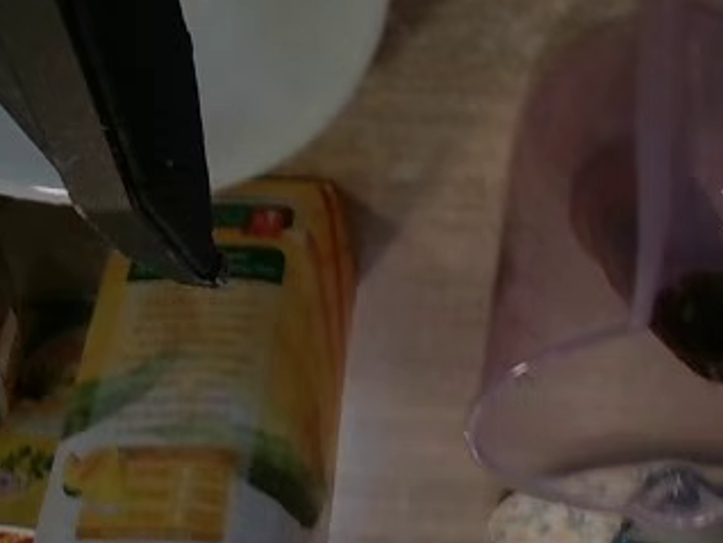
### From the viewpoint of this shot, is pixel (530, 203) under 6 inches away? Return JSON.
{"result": false}

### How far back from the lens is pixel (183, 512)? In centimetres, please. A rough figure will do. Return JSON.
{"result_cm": 22}

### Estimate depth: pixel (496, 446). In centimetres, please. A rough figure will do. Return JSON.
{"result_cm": 21}

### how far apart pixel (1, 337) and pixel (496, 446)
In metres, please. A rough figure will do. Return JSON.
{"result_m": 0.15}

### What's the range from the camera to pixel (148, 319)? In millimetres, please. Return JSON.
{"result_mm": 255}

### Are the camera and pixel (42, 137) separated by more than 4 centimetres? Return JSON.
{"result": true}

